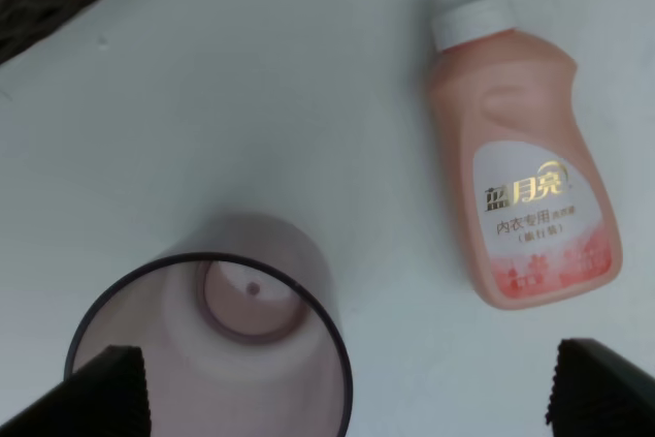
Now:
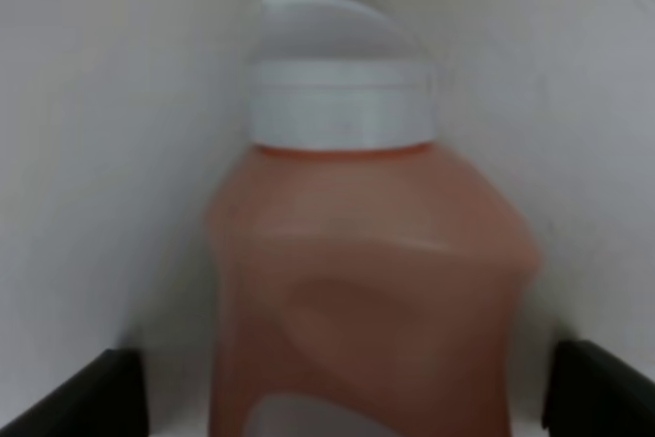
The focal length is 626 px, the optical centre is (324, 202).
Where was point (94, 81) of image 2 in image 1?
[364, 55]
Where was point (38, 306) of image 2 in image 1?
[359, 163]
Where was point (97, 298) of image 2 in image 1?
[383, 153]
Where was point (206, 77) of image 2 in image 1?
[411, 41]
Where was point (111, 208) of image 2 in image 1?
[382, 110]
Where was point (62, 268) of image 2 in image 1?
[366, 142]
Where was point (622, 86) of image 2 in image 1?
out of view
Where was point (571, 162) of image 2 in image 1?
[584, 34]
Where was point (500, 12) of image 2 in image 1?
out of view
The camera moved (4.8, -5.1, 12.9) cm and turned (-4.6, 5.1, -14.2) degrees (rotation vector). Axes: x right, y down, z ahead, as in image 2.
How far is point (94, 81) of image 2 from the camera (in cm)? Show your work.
Same point in image 1: (364, 55)
Lens distortion: small
With the camera's turn undone = (364, 55) rotated by (4.6, -5.1, 14.2) degrees = (351, 10)
Parallax in x = 351 - 94 = 257 px
Pixels from centre = 351 - 324 = 27 px
Depth = (focal length × move right - pixels from centre × move ahead) / parallax = (626 × 4.8 - 27 × 12.9) / 257 = (3004.8 - 348.3) / 257 = 2656.5 / 257 = 10.3 cm
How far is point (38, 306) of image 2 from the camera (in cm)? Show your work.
Same point in image 1: (359, 163)
Lens distortion: small
With the camera's turn undone = (359, 163) rotated by (4.6, -5.1, 14.2) degrees = (319, 116)
Parallax in x = 319 - 38 = 281 px
Pixels from centre = 319 - 324 = -5 px
Depth = (focal length × move right - pixels from centre × move ahead) / parallax = (626 × 4.8 - (-5) × 12.9) / 281 = (3004.8 - (-64.5)) / 281 = 3069.3 / 281 = 10.9 cm
